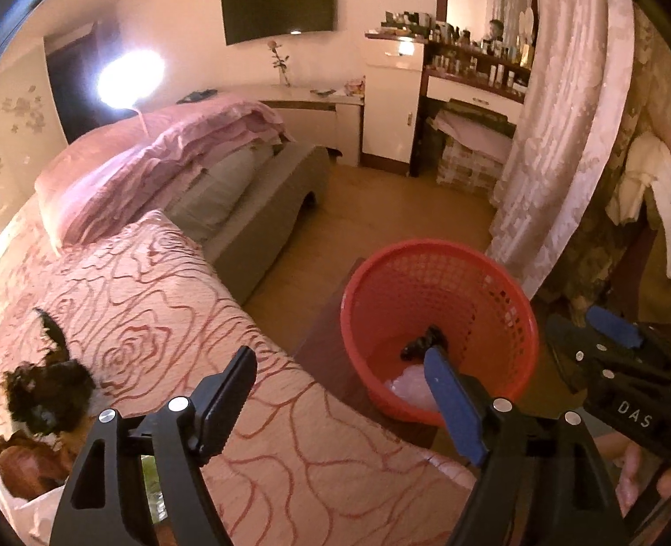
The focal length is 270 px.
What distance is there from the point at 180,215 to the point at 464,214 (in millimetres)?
1193

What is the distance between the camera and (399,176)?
1.418 metres

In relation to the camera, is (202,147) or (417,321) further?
(202,147)

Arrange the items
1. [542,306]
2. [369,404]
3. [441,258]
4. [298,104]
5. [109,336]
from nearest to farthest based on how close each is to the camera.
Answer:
[109,336] < [441,258] < [369,404] < [542,306] < [298,104]

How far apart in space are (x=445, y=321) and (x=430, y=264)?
0.104 metres

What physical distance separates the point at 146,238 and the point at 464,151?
4.611ft

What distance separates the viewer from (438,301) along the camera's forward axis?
1.142 feet

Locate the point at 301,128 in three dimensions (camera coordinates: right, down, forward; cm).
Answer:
(-20.2, -85.2, 143.0)

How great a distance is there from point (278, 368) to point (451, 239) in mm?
1085

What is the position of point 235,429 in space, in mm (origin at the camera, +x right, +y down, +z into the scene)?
(-61, 93, 136)

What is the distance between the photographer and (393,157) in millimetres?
1376

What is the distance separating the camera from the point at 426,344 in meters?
0.364

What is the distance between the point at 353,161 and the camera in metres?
1.472

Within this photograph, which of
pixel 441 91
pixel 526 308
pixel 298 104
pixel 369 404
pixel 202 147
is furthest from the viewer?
pixel 298 104

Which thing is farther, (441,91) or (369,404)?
(441,91)

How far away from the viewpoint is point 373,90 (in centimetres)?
111.2

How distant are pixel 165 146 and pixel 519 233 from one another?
1016mm

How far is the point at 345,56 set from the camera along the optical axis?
132.5cm

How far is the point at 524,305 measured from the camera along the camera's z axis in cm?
23.8

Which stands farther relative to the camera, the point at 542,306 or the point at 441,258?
the point at 542,306

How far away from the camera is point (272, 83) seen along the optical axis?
5.488ft

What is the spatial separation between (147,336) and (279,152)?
97.9cm

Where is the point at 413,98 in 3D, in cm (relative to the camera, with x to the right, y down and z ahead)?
(36.8, -83.5, 106.6)
